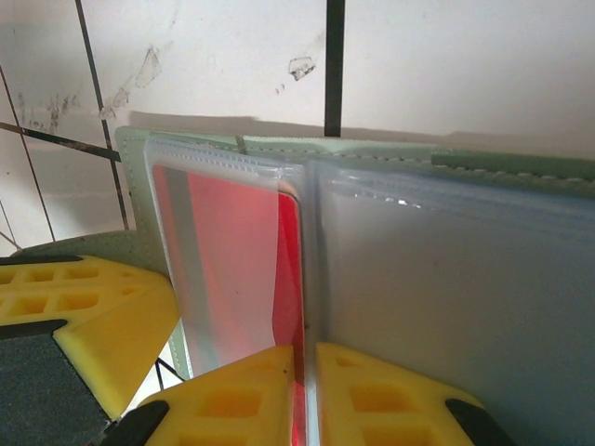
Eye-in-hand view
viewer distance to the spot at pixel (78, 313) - 10.2cm
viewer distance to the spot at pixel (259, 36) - 7.8cm
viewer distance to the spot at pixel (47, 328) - 9.5cm
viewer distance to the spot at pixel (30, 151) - 19.7cm
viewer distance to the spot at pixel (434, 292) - 6.5cm
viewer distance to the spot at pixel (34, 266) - 12.6cm
